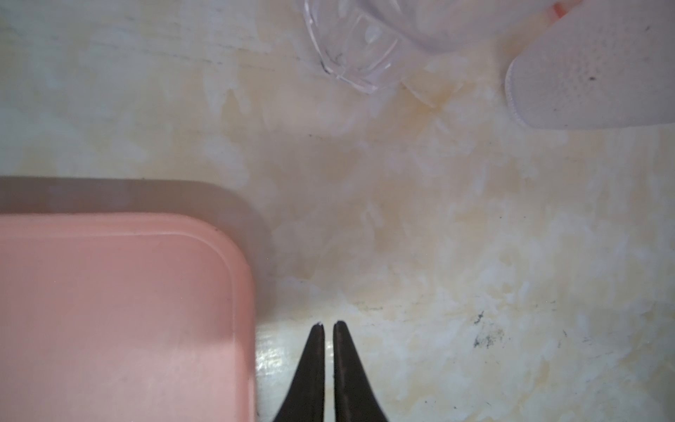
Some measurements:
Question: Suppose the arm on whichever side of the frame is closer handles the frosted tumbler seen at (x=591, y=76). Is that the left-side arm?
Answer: no

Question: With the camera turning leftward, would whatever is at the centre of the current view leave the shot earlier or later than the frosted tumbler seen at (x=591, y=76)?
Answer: later

